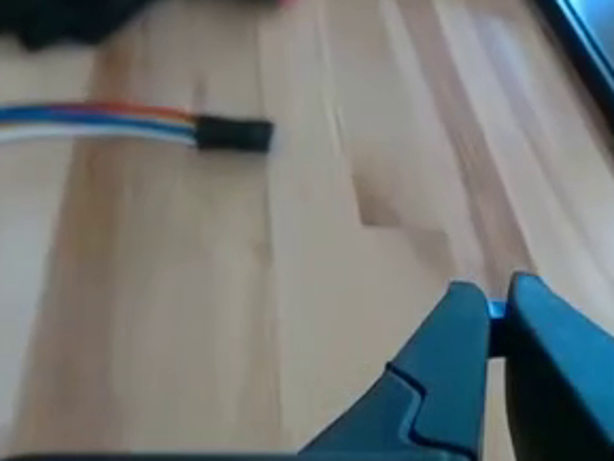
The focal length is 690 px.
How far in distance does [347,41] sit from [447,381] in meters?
0.415

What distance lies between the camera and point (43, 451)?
25.9cm

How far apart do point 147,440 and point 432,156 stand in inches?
8.44

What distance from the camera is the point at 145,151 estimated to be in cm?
36.1

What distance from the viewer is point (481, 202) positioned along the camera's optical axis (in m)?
0.370

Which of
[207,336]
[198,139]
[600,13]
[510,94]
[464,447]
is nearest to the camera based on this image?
[464,447]

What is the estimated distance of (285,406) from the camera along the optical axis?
27.8 centimetres

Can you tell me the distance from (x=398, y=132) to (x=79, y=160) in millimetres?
168

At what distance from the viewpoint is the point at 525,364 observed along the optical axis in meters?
0.080

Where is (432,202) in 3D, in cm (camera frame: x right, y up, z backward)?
(6.8, 1.5, -36.4)

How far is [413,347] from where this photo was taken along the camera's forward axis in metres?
0.078

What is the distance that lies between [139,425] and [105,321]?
0.157 feet

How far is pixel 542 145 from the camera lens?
41.5 centimetres

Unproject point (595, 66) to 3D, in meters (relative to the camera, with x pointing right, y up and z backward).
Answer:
(0.208, 0.119, -0.458)

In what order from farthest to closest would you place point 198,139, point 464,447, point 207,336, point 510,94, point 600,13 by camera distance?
point 600,13
point 510,94
point 198,139
point 207,336
point 464,447

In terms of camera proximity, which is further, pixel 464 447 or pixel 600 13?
pixel 600 13

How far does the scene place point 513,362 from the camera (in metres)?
0.085

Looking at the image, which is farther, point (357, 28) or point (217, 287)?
point (357, 28)

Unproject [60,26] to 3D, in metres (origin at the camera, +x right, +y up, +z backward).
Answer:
(-0.131, 0.113, -0.405)

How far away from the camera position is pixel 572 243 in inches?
14.10

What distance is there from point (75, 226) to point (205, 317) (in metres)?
0.073

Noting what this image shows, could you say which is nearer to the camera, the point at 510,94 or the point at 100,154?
the point at 100,154

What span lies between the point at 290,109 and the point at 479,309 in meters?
0.326
